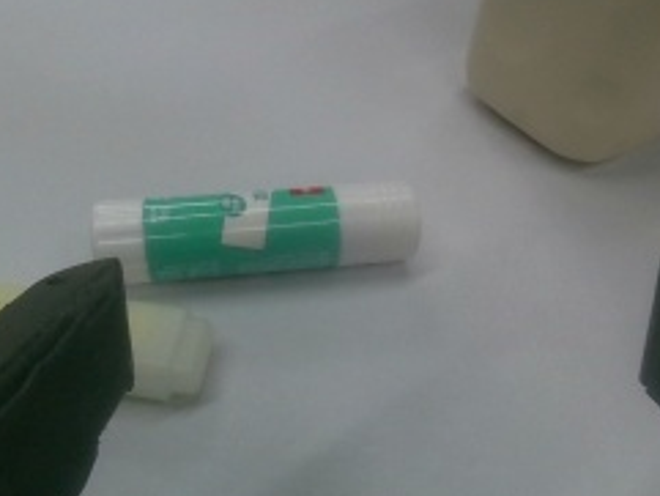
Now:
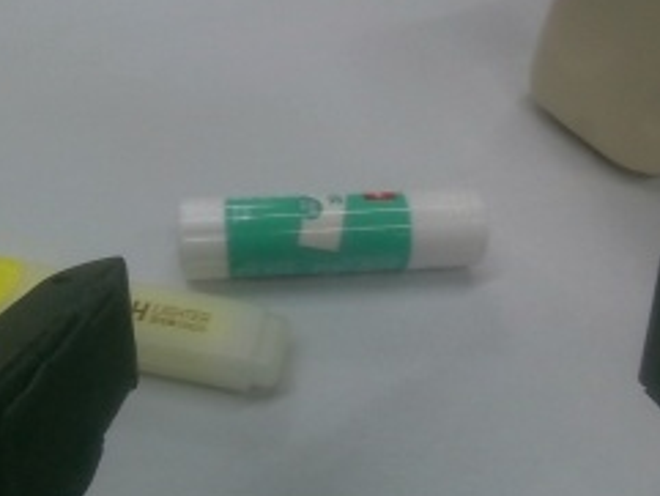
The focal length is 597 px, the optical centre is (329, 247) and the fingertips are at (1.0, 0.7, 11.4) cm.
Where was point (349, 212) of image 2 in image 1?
[274, 209]
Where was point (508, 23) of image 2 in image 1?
[444, 17]
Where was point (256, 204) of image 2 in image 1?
[176, 203]
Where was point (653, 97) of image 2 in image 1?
[585, 83]
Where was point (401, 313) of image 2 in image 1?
[334, 312]
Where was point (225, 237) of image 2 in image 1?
[144, 238]
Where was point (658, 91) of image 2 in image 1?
[590, 78]
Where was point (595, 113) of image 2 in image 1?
[531, 103]
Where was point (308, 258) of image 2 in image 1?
[232, 258]
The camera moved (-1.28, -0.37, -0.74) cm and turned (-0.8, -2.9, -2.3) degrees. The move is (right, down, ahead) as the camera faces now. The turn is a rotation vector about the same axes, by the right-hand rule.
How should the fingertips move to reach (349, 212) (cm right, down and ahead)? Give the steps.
Match in image 1: (274, 209)
Lens distortion: small
With the camera's turn undone = (274, 209) rotated by (0.8, 2.9, 2.3) degrees = (306, 199)
Parallax in x = 306 - 349 = -43 px
Pixels from centre = 306 - 329 = -23 px
Depth = (focal length * move right - pixels from centre * move ahead) / parallax = (597 * (-1.28) - (-23) * (-0.74)) / (-43) = (-764.16 - 17.02) / (-43) = -781.18 / (-43) = 18.2 cm
Right of the camera = (x - centre x) * depth / focal length = (349 - 329) * 18.2 / 597 = 0.6 cm
Down from the camera = (y - centre y) * depth / focal length = (212 - 247) * 18.2 / 597 = -1.1 cm
Offset = (right, down, depth) - fingertips = (0.6, -1.1, 18.2) - (1.0, 0.7, 11.4) = (-0.4, -1.8, 6.8) cm
Between the fingers? no
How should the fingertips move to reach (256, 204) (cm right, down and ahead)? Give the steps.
Match in image 1: (176, 203)
Lens distortion: small
With the camera's turn undone = (176, 203) rotated by (0.8, 2.9, 2.3) degrees = (210, 190)
Parallax in x = 210 - 256 = -46 px
Pixels from centre = 210 - 329 = -119 px
Depth = (focal length * move right - pixels from centre * move ahead) / parallax = (597 * (-1.28) - (-119) * (-0.74)) / (-46) = (-764.16 - 88.06) / (-46) = -852.22 / (-46) = 18.5 cm
Right of the camera = (x - centre x) * depth / focal length = (256 - 329) * 18.5 / 597 = -2.3 cm
Down from the camera = (y - centre y) * depth / focal length = (204 - 247) * 18.5 / 597 = -1.3 cm
Offset = (right, down, depth) - fingertips = (-2.3, -1.3, 18.5) - (1.0, 0.7, 11.4) = (-3.3, -2.0, 7.1) cm
Between the fingers? no
